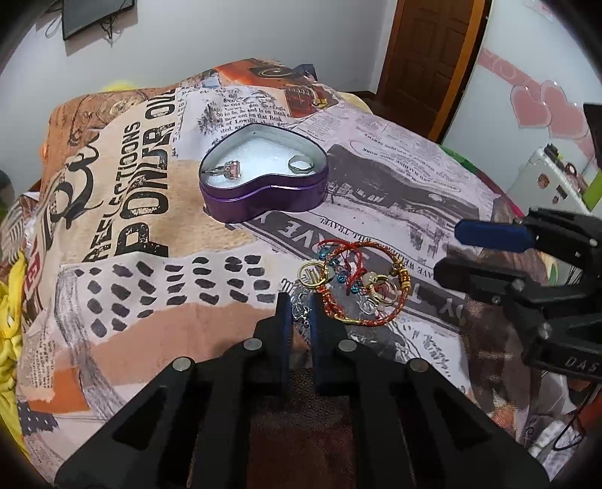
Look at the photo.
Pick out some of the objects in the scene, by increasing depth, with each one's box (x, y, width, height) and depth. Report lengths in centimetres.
- silver chain: [292, 288, 19, 40]; 12.6 cm
- silver ring: [359, 298, 18, 18]; 13.0 cm
- gold ring: [298, 261, 30, 28]; 14.0 cm
- silver ring: [202, 160, 39, 20]; 16.7 cm
- purple heart-shaped tin: [199, 123, 129, 100]; 17.5 cm
- silver ring: [288, 155, 27, 19]; 18.1 cm
- yellow cloth: [337, 92, 36, 22]; 47.7 cm

